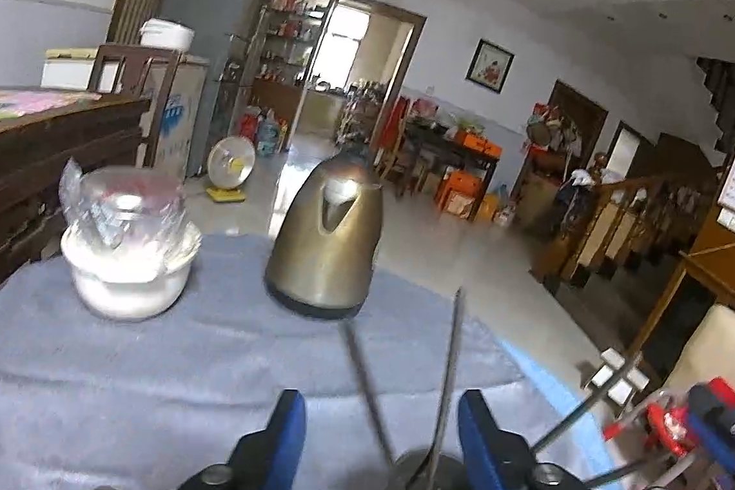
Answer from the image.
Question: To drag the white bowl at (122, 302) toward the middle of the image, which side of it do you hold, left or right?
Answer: Right

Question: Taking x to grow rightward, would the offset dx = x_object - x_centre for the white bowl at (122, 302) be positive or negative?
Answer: Negative

